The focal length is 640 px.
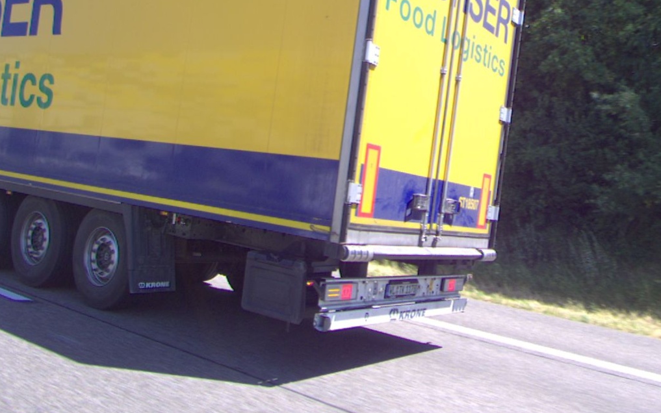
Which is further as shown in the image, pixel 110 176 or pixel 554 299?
pixel 554 299

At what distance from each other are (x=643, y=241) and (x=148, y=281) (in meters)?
11.7

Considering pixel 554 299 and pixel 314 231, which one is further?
pixel 554 299

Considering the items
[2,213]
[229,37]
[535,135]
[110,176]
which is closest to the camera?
[535,135]

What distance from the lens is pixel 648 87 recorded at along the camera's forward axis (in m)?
14.8

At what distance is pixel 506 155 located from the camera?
16.5 ft

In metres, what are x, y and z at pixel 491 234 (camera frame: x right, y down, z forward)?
(1.26, 0.21, 4.90)

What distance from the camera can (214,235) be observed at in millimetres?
6009

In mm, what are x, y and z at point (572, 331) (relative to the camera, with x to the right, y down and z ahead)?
(3488, 1742, 8822)

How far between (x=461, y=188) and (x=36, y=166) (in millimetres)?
5267

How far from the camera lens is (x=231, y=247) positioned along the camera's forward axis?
6.11m

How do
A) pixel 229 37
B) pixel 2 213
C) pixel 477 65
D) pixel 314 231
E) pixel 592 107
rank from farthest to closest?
pixel 592 107 > pixel 2 213 > pixel 229 37 > pixel 314 231 > pixel 477 65

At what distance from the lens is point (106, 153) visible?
6.90 metres

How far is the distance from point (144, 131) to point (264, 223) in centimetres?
190

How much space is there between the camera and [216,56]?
5.92 metres

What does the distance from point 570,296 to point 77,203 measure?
9.15 meters

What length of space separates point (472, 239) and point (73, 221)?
14.9 ft

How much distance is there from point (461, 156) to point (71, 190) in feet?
14.9

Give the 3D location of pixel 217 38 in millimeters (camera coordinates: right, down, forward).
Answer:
(-970, -1434, 5927)

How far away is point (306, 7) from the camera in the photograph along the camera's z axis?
527cm

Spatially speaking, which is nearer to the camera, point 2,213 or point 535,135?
point 535,135

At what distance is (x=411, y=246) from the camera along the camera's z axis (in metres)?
4.46

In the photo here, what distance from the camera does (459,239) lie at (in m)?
4.52
